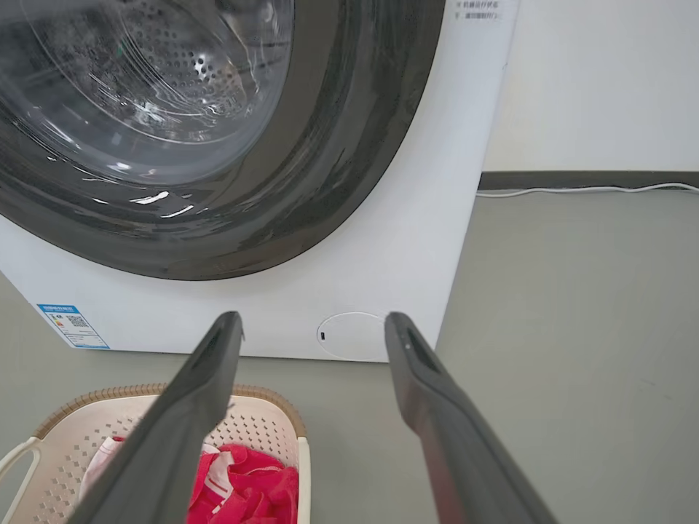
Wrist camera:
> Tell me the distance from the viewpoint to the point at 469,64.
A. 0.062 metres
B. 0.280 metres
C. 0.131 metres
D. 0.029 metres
B
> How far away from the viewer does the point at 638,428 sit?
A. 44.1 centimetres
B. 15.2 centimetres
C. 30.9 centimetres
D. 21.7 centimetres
A
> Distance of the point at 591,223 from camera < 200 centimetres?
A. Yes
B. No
A
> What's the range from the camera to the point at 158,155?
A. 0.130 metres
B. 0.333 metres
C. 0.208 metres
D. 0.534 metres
B
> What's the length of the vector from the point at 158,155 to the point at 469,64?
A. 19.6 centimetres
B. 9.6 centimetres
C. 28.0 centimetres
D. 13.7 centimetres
C
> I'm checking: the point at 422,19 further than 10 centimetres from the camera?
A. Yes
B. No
A
